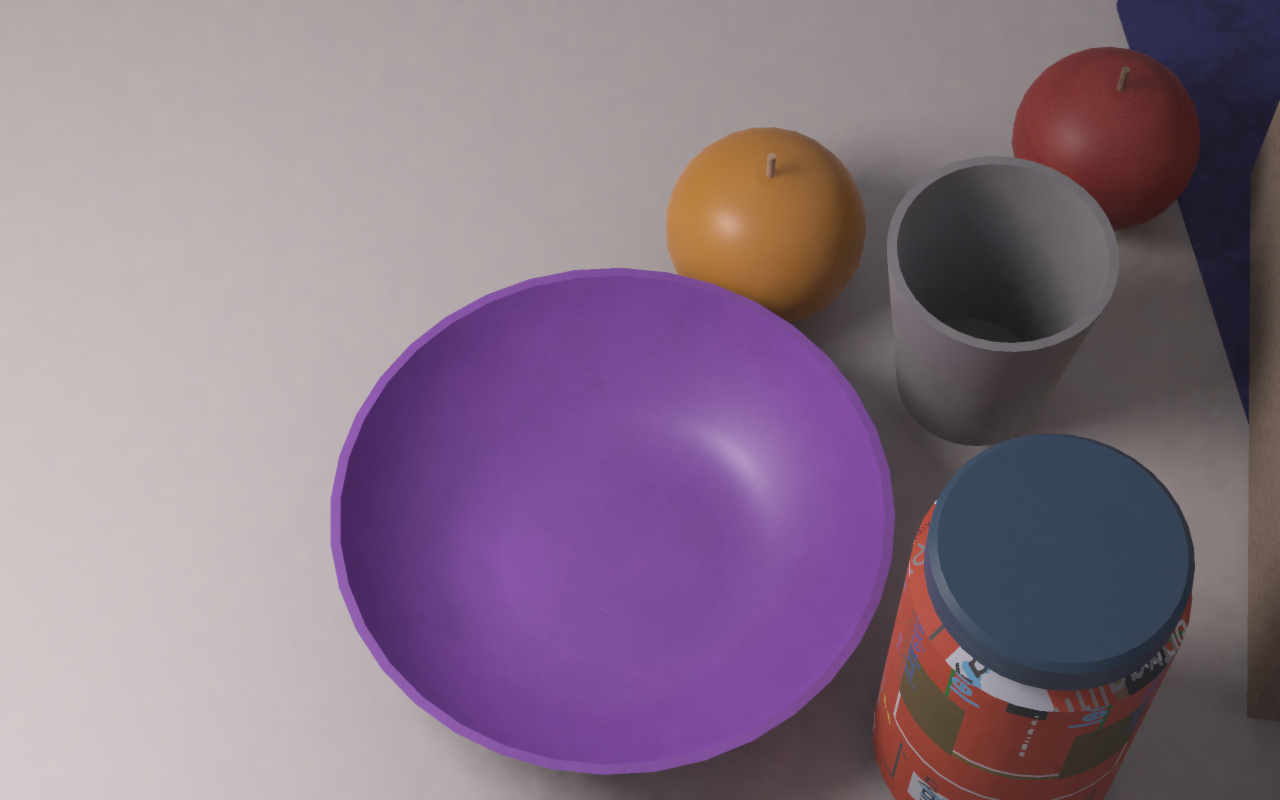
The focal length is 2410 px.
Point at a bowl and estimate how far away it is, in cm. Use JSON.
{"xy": [612, 521], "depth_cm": 75.8}
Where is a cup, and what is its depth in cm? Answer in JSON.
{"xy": [993, 285], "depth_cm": 77.9}
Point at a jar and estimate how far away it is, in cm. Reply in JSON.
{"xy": [1033, 625], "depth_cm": 59.6}
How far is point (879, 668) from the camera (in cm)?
73.8
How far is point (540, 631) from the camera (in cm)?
73.9
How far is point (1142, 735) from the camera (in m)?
0.73
